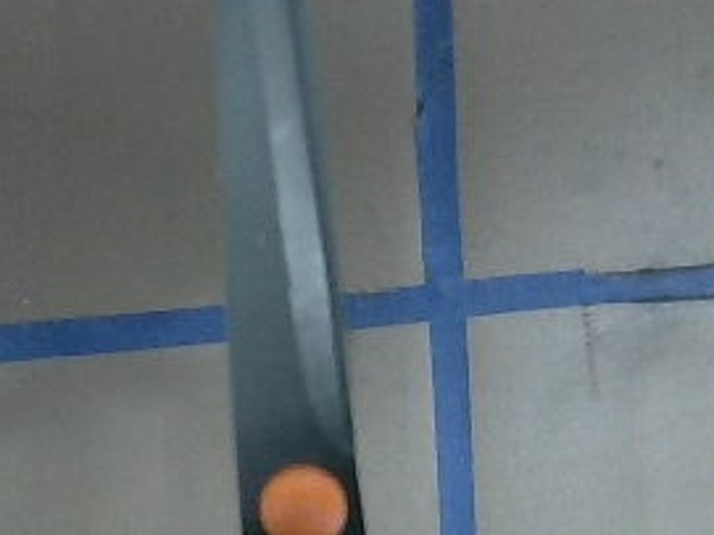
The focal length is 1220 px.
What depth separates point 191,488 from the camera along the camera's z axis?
308mm

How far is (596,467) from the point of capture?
0.325 m

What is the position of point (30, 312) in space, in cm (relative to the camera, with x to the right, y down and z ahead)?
(-8.1, 1.1, 29.6)

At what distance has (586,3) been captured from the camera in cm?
31.4

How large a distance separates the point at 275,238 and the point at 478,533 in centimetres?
19.9

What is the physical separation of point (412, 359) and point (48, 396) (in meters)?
0.094

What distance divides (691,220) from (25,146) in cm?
16.8

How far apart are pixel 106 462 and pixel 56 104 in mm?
90

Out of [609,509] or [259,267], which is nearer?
[259,267]

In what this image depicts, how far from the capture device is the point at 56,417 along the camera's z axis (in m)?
0.302

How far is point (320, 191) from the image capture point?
14.4 cm

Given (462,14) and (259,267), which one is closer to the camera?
(259,267)

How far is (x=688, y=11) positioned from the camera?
12.50 inches

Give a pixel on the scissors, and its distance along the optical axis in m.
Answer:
[275,380], 0.142 m

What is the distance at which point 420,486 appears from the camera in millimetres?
320

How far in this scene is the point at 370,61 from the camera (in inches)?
12.14

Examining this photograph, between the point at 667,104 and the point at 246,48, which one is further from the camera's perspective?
the point at 667,104

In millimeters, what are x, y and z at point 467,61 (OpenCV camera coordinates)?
(26, -50, 311)
